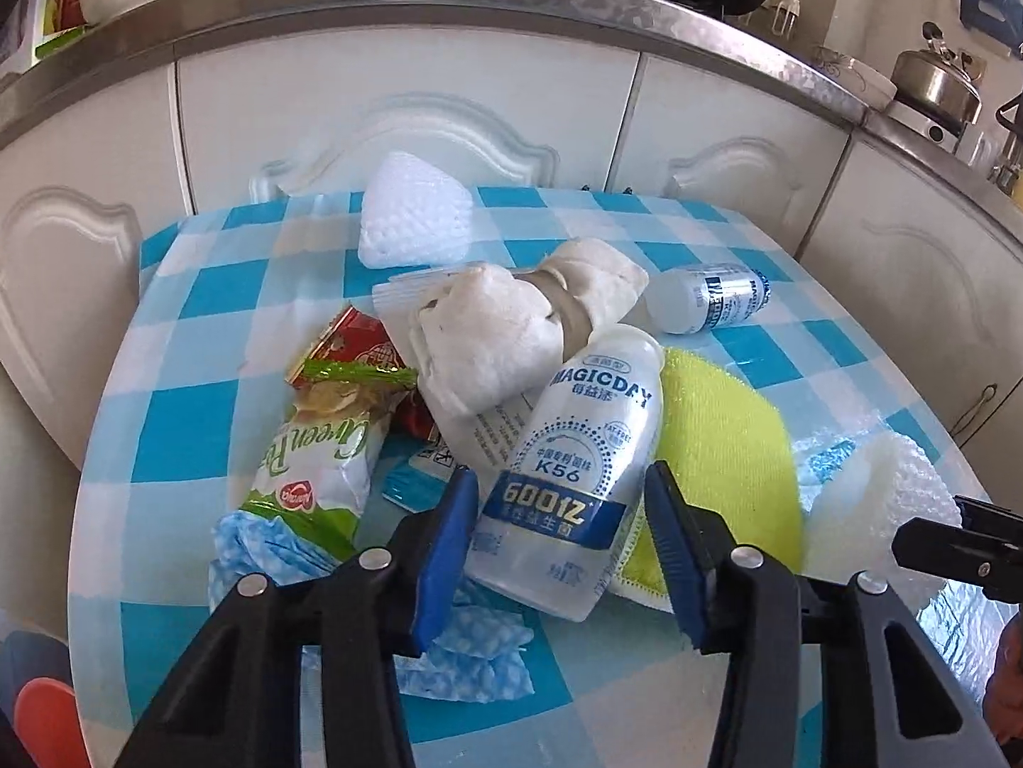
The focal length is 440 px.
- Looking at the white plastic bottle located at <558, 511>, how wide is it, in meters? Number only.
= 0.037
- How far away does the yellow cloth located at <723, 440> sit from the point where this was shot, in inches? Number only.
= 6.4
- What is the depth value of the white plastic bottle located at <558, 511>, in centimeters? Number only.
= 10.6
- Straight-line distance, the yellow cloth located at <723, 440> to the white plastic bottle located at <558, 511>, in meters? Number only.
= 0.088
